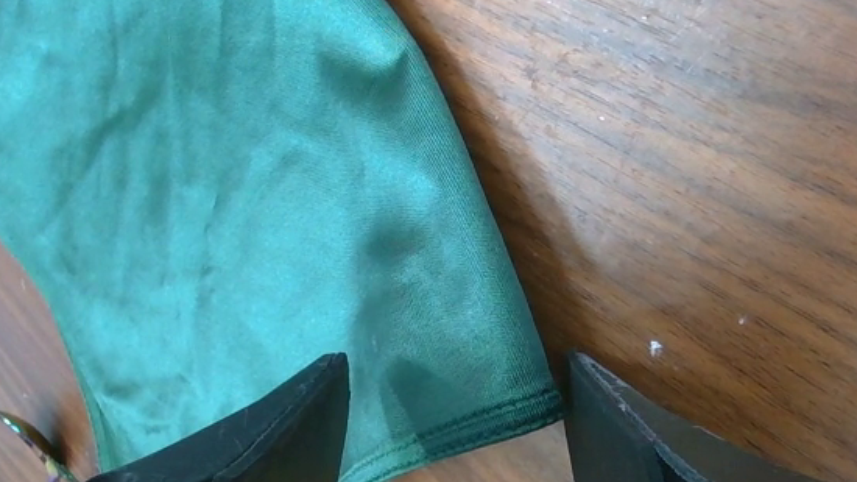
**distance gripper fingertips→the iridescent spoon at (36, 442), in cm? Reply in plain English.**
Straight-line range from the fingertips to the iridescent spoon at (36, 442): 30.7 cm.

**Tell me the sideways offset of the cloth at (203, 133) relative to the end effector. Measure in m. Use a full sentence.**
Seen from the wrist camera, the cloth at (203, 133) is offset from the fingertips by 0.085 m left.

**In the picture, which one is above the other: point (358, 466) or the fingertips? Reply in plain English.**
In the picture, the fingertips are above point (358, 466).

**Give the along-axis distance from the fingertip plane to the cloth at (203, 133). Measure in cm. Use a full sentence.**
In the gripper's forward direction, the gap from the tips to the cloth at (203, 133) measures 9.0 cm.

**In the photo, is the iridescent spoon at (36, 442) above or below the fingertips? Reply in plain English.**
The iridescent spoon at (36, 442) appears below the fingertips in the photo.

